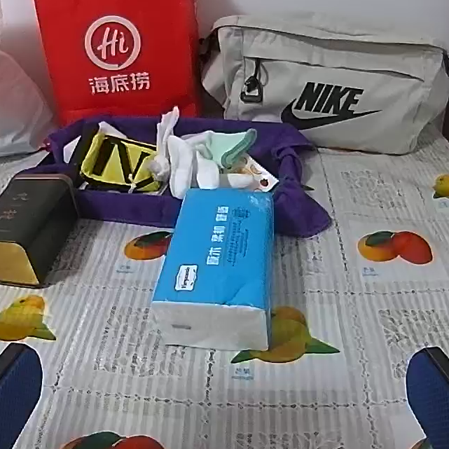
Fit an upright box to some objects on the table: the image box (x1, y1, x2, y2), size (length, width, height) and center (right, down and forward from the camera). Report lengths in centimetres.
blue tissue pack: [151, 188, 274, 351]; [14.0, 8.7, 6.0]; [-0.2, 4.0, 38.1] cm

